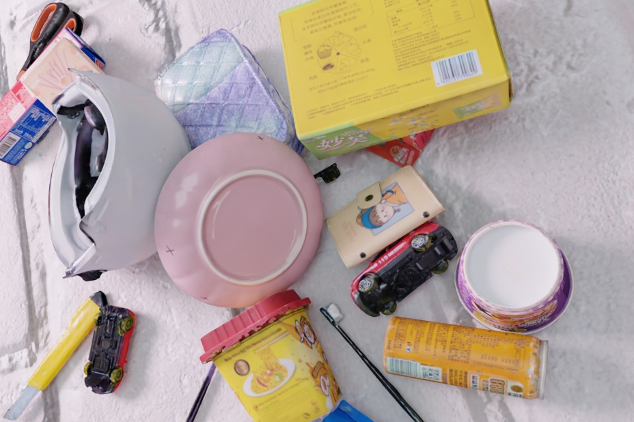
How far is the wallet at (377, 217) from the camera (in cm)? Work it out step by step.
Edge pixels: (334, 244), (428, 185)
Physical span ~ 11.8 cm
Span in the image = sqrt((428 - 334)**2 + (244 - 185)**2) = 111 px
Focal length ~ 630 px
Depth = focal length * physical span / span in the image = 630 * 11.8 / 111 = 67.0 cm
